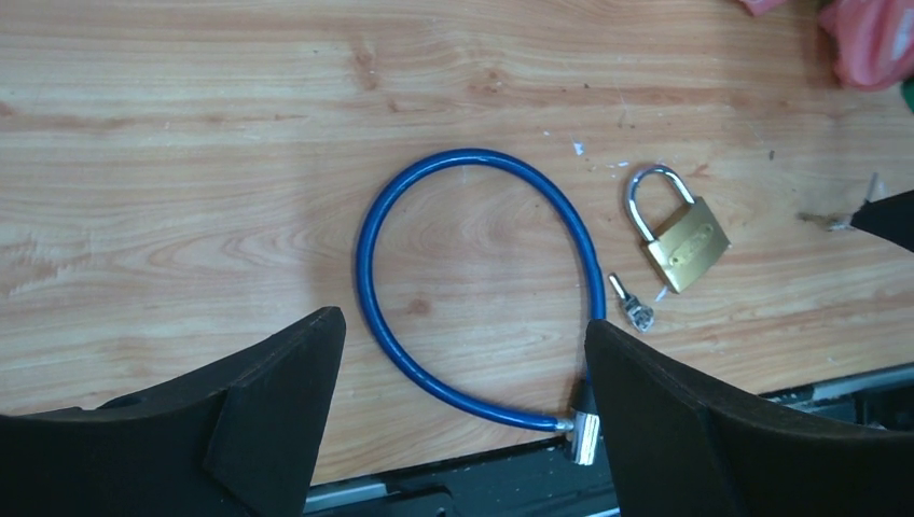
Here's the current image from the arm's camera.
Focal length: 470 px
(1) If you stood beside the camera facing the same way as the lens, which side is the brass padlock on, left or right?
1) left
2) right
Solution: 2
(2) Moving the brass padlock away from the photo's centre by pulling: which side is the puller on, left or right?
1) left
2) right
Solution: 2
